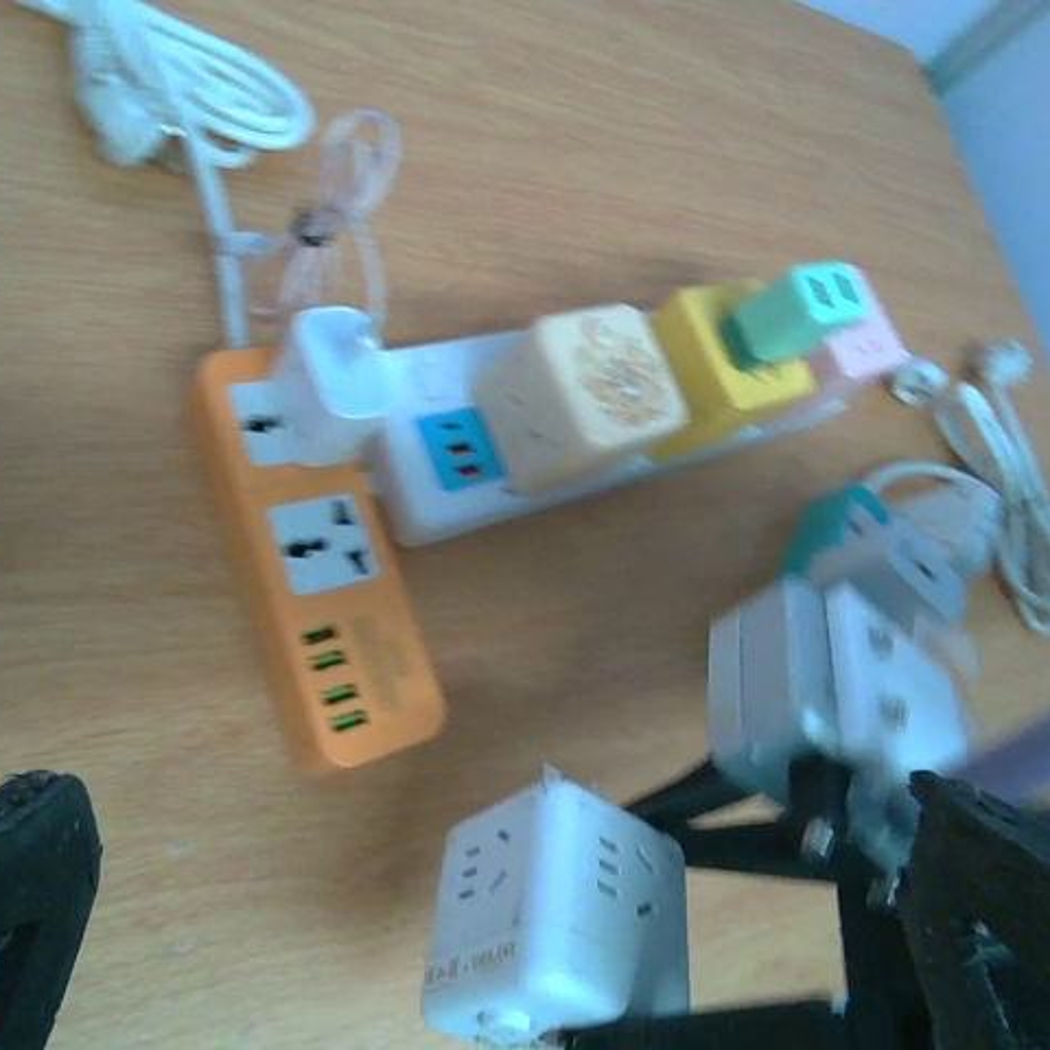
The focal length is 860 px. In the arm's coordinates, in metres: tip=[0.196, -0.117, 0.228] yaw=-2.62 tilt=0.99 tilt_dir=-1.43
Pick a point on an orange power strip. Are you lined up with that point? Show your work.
Orange power strip: at (351, 672)
Going straight down, the gripper lands at: (148, 874)
Offset right in the picture ≈ 0.051 m
Offset up in the picture ≈ 0.066 m
Picture right, in the arm's axes = (cos(yaw), sin(yaw)) = (cos(-2.62), sin(-2.62)) = (-0.867, -0.498)
Picture up, in the arm's axes = (-sin(yaw), cos(yaw)) = (0.498, -0.867)
Move = offset right × picture right + offset up × picture up = 0.051 × (-0.867, -0.498) + 0.066 × (0.498, -0.867) = (-0.011, -0.083) m
Target = tip + move = (0.196, -0.117) + (-0.011, -0.083) = (0.185, -0.200) m
Length of the move = √((-0.011)² + (-0.083)²) = 0.084 m
Lined up (within 0.02 m)? 0.084 ≥ 0.02, so no
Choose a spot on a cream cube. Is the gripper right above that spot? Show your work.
Cream cube: at (585, 394)
Going straight down, the gripper lands at: (148, 874)
Offset right in the picture ≈ 0.110 m
Offset up in the picture ≈ 0.165 m
Picture right, in the arm's axes = (cos(yaw), sin(yaw)) = (cos(-2.62), sin(-2.62)) = (-0.867, -0.498)
Picture up, in the arm's axes = (-sin(yaw), cos(yaw)) = (0.498, -0.867)
Move = offset right × picture right + offset up × picture up = 0.110 × (-0.867, -0.498) + 0.165 × (0.498, -0.867) = (-0.013, -0.198) m
Target = tip + move = (0.196, -0.117) + (-0.013, -0.198) = (0.183, -0.315) m
Length of the move = √((-0.013)² + (-0.198)²) = 0.198 m
Lined up (within 0.02 m)? 0.198 ≥ 0.02, so no
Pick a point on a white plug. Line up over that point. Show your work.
White plug: at (561, 930)
Going straight down, the gripper lands at: (148, 874)
Offset right in the picture ≈ 0.083 m
Offset up in the picture ≈ -0.013 m
Picture right, in the arm's axes = (cos(yaw), sin(yaw)) = (cos(-2.62), sin(-2.62)) = (-0.867, -0.498)
Picture up, in the arm's axes = (-sin(yaw), cos(yaw)) = (0.498, -0.867)
Move = offset right × picture right + offset up × picture up = 0.083 × (-0.867, -0.498) + (-0.013) × (0.498, -0.867) = (-0.078, -0.030) m
Target = tip + move = (0.196, -0.117) + (-0.078, -0.030) = (0.118, -0.147) m
Length of the move = √((-0.078)² + (-0.030)²) = 0.084 m
Lined up already (within 0.02 m)? 0.084 ≥ 0.02, so no
